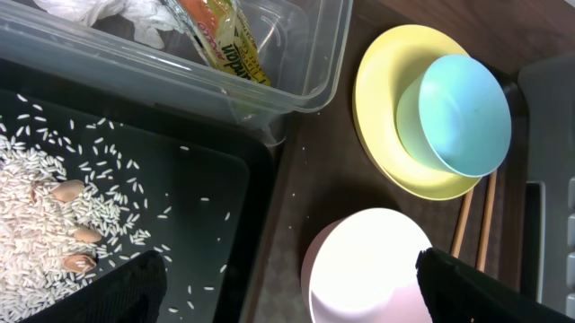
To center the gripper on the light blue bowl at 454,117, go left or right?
right
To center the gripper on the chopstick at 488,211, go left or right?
right
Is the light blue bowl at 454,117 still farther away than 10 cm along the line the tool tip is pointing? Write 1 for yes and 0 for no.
1
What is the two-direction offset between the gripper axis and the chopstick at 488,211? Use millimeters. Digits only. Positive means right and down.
[226, 123]
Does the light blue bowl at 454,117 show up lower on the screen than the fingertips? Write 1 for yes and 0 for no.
0
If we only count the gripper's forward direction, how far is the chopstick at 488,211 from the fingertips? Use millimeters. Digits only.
200
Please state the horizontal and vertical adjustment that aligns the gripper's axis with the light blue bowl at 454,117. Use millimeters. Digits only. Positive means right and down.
[182, 25]
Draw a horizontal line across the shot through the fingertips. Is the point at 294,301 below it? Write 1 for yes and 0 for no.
1
